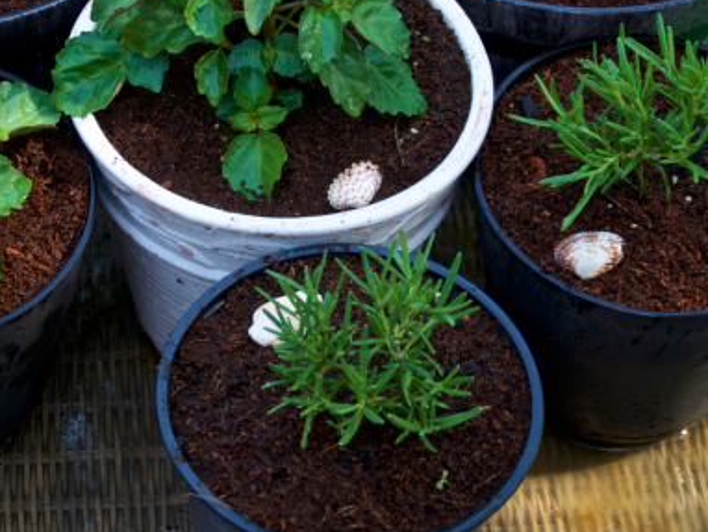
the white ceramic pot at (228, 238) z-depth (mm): 774
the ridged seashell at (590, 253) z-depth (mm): 768
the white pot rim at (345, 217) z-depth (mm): 763
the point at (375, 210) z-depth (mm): 766
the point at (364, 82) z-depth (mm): 780
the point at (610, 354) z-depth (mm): 780
